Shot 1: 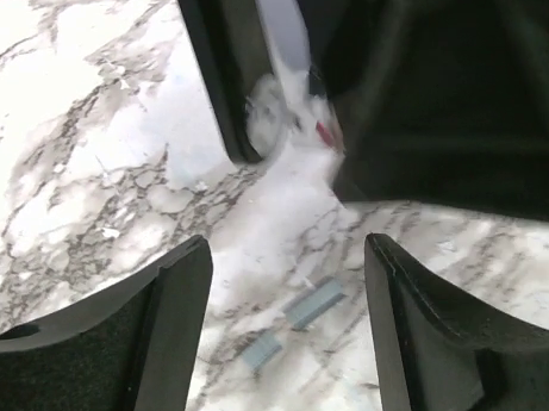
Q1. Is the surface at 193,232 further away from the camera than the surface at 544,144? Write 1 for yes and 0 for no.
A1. 1

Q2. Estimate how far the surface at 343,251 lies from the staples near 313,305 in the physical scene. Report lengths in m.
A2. My estimate is 0.03 m.

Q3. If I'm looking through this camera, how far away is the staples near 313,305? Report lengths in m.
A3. 0.27 m, roughly.

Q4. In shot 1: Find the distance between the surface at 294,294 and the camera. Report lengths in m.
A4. The surface at 294,294 sits about 0.27 m away.

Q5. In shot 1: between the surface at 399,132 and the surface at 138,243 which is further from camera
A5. The more distant is the surface at 138,243.

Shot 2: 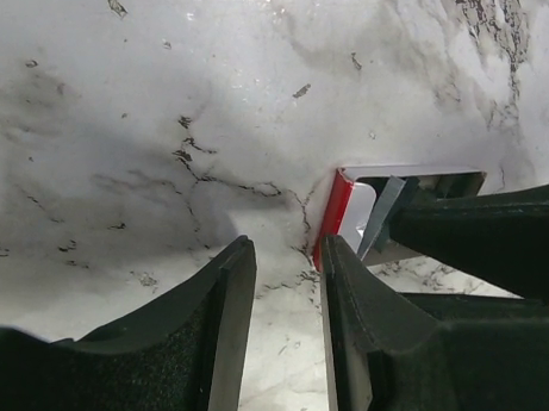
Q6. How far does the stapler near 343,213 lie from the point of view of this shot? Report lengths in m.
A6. 0.16 m from the camera.

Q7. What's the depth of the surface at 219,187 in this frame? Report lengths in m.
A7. Looks like 0.14 m.

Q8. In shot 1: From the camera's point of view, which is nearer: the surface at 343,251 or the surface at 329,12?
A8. The surface at 329,12, I think.

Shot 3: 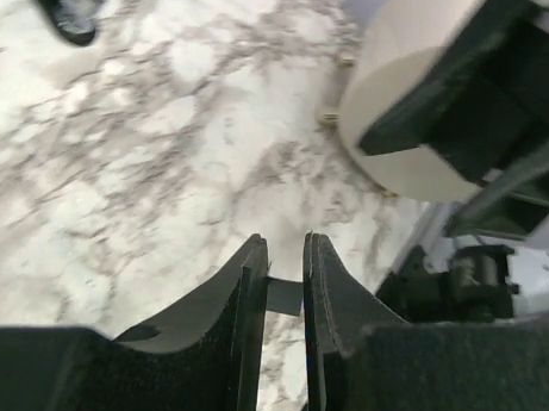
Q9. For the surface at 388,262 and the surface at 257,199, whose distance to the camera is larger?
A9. Looks like the surface at 388,262.

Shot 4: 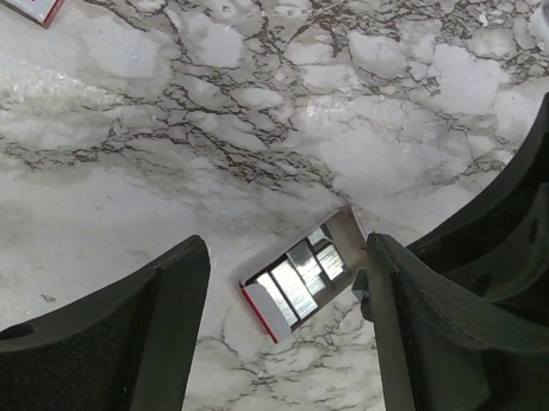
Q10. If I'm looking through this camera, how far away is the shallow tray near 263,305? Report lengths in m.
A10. Approximately 0.25 m.

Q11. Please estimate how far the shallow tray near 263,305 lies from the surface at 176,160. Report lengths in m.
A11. Estimated: 0.09 m.

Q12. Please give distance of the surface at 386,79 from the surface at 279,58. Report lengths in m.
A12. I get 0.07 m.

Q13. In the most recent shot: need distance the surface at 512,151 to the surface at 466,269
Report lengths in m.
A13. It's about 0.18 m.

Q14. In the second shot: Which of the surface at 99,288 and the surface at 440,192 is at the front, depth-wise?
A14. The surface at 99,288.

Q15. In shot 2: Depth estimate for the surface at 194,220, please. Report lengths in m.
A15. 0.14 m from the camera.

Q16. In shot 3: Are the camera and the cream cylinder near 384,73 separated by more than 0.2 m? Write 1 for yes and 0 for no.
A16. 1

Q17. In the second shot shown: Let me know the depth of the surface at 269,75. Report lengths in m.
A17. 0.13 m.

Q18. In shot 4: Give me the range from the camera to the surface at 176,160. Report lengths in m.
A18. Close to 0.23 m.

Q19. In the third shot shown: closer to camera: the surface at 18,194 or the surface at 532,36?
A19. That's the surface at 532,36.

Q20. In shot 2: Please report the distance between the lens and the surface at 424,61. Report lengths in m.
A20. Estimated at 0.15 m.

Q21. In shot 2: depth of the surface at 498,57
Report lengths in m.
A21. It's 0.17 m away.

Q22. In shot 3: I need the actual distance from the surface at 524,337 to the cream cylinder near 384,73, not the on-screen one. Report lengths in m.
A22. Roughly 0.48 m in a straight line.

